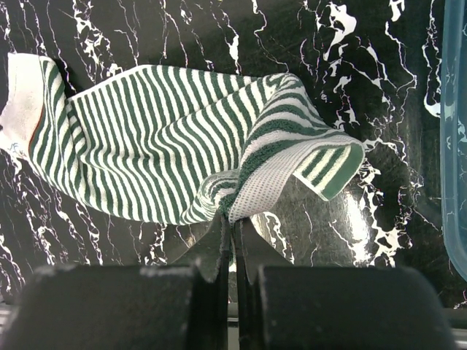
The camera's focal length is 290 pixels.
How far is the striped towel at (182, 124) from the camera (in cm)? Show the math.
Real size ≈ 22.1 cm
Edge pixels: (175, 223), (187, 69)
Size in the image = √((187 − 175)² + (223 − 69)²) = 154 px
Distance from the camera = focal length × real size ÷ size in the image = 290 × 22.1 ÷ 154 = 41.6 cm
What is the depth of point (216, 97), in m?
0.367
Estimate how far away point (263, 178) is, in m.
0.155
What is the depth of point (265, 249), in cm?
9.2
